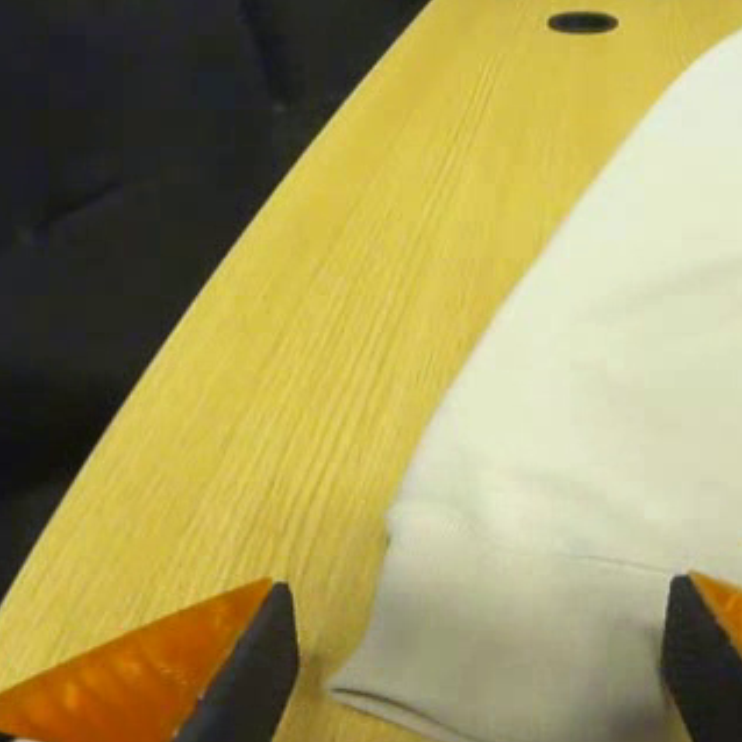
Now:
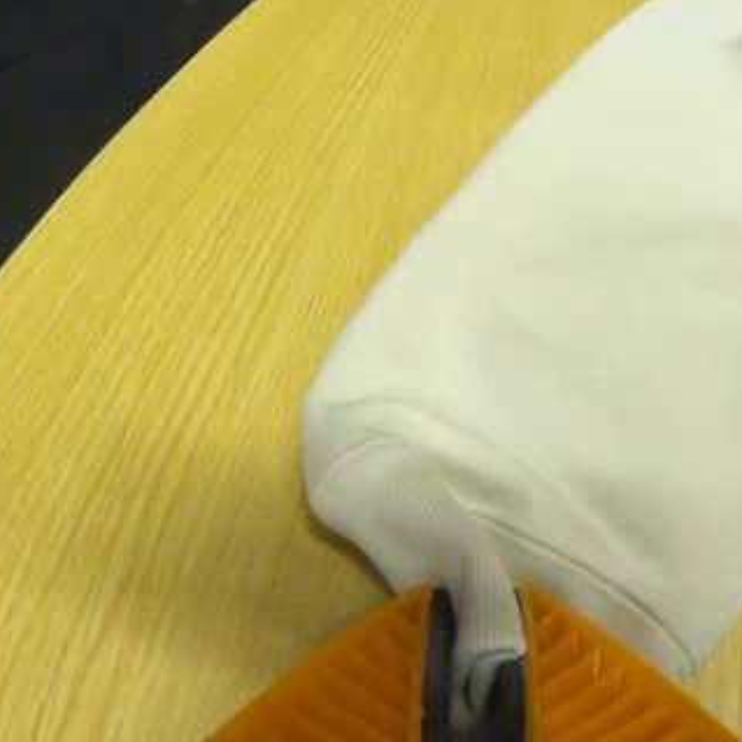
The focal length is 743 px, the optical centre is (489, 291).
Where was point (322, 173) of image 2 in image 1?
[420, 255]
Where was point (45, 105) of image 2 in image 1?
[159, 217]
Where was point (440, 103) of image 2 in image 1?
[517, 182]
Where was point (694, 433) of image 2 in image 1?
out of view
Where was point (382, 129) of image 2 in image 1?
[468, 211]
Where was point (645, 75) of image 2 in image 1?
[696, 132]
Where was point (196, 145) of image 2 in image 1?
[308, 242]
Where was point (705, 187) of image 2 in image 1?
out of view
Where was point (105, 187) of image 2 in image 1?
[234, 285]
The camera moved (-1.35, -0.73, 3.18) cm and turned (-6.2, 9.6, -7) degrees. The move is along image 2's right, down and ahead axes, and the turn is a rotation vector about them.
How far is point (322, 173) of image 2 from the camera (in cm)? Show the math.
Match in image 1: (420, 255)
Lens distortion: too large to triangulate
Depth ≈ 23.7 cm
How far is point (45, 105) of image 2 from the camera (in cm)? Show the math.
Match in image 1: (159, 217)
Lens distortion: too large to triangulate
Depth ≈ 54.9 cm
